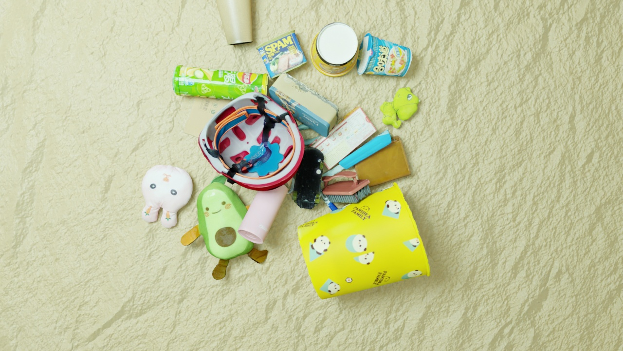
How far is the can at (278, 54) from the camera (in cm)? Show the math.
Edges: (263, 62), (300, 46)
Real size across the view ≈ 9.7 cm
Apparent size = √((300 - 263)² + (62 - 46)²) = 40 px
Focal length ≈ 450 px
Distance from the camera = focal length · real size / apparent size = 450 · 9.7 / 40 = 109.1 cm
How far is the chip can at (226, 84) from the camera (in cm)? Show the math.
Edges: (172, 79), (267, 88)
Real size across the view ≈ 22.4 cm
Apparent size = √((267 - 172)² + (88 - 79)²) = 95 px
Distance from the camera = focal length · real size / apparent size = 450 · 22.4 / 95 = 106.1 cm
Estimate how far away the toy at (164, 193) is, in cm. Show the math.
Edges: (168, 165), (168, 228)
Real size across the view ≈ 15.4 cm
Apparent size = 228 - 165 = 63 px
Distance from the camera = focal length · real size / apparent size = 450 · 15.4 / 63 = 110.0 cm
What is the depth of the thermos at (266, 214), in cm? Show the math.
Edges: (283, 184), (254, 243)
Real size across the view ≈ 15.6 cm
Apparent size = √((283 - 254)² + (243 - 184)²) = 66 px
Distance from the camera = focal length · real size / apparent size = 450 · 15.6 / 66 = 106.4 cm
